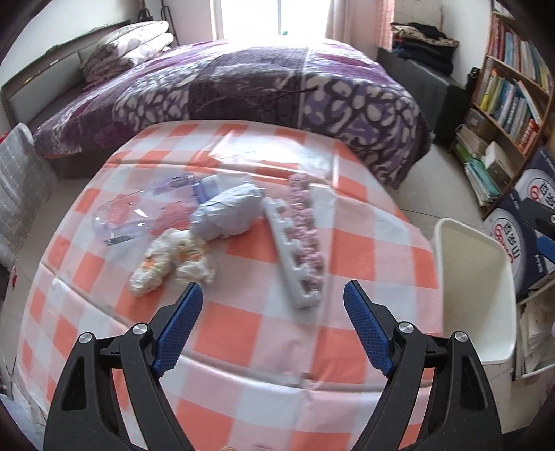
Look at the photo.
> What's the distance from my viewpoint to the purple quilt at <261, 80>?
~37.9 centimeters
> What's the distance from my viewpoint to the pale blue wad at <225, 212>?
~21.6 centimeters
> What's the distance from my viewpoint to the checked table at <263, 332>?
~18.9 centimeters
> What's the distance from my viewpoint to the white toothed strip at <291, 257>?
~21.5 centimeters
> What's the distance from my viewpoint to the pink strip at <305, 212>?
~25.0 centimeters
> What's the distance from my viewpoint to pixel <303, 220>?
~24.6 centimeters
